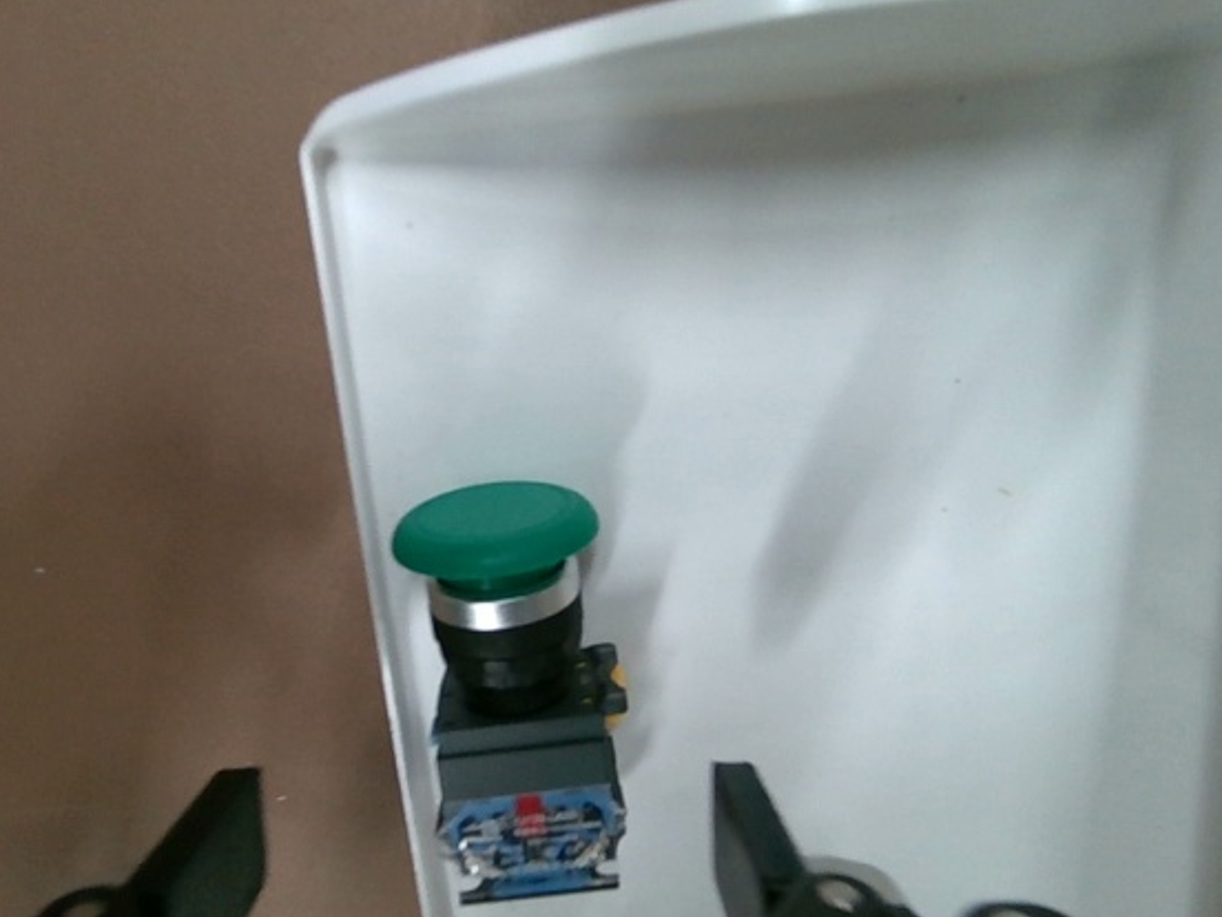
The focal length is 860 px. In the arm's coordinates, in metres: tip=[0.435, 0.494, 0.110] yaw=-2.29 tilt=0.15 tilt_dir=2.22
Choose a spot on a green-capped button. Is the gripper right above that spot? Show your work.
Green-capped button: pixel (496, 539)
Going straight down, the gripper lands at: (490, 764)
Offset right in the image ≈ 0.002 m
Offset up in the image ≈ 0.046 m
Image right, in the arm's axes = (cos(yaw), sin(yaw)) = (cos(-2.29), sin(-2.29)) = (-0.659, -0.752)
Image up, in the arm's axes = (-sin(yaw), cos(yaw)) = (0.752, -0.659)
Move = offset right · image right + offset up · image up = 0.002 · (-0.659, -0.752) + 0.046 · (0.752, -0.659) = (0.033, -0.032) m
Target = tip + move = (0.435, 0.494) + (0.033, -0.032) = (0.468, 0.462) m
Length of the move = √(0.033² + (-0.032)²) = 0.046 m
Lined up (within 0.02 m)? 0.046 ≥ 0.02, so no
